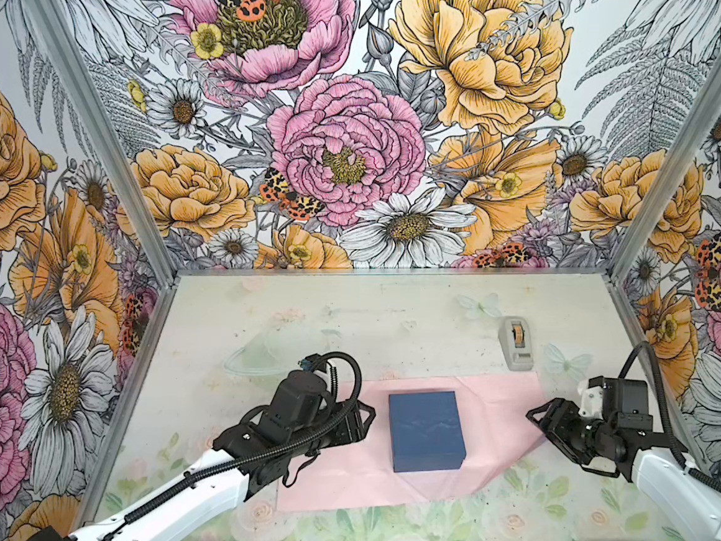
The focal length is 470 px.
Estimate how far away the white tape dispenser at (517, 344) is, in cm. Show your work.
Physical size: about 13.2 cm
Opposite edges: (517, 316), (517, 372)
Apparent size = 372 - 316 = 56 px
Depth = focal length * physical size / apparent size = 470 * 13.2 / 56 = 110.8 cm
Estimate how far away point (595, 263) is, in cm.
129.2
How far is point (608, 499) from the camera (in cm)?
86.5
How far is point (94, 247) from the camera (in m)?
0.97
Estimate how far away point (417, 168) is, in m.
1.06
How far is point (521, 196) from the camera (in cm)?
111.8
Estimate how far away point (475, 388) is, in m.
1.01
